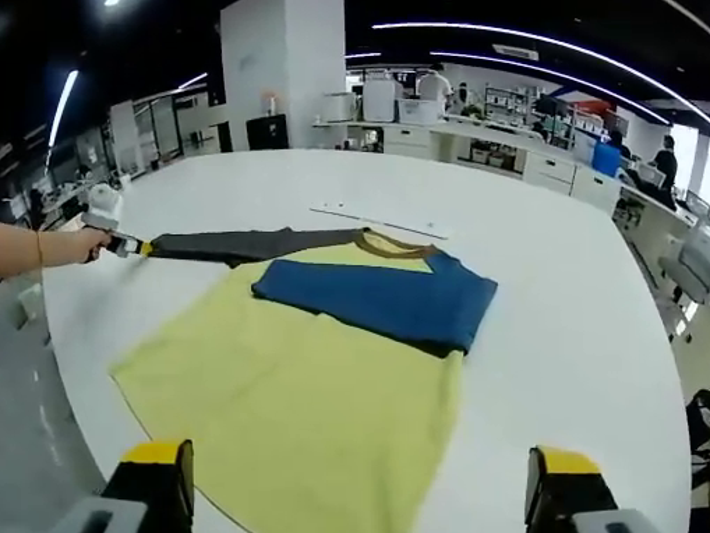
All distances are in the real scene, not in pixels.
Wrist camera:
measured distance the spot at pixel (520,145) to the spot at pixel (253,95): 257 cm
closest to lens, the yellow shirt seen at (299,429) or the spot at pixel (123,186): the yellow shirt seen at (299,429)
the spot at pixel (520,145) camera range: 191 cm
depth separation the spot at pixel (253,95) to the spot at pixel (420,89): 121 cm
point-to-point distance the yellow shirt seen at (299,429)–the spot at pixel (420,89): 470 cm
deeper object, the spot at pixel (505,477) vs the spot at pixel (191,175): the spot at pixel (191,175)
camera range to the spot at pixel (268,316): 34 cm
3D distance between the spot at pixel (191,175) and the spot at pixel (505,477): 144 cm
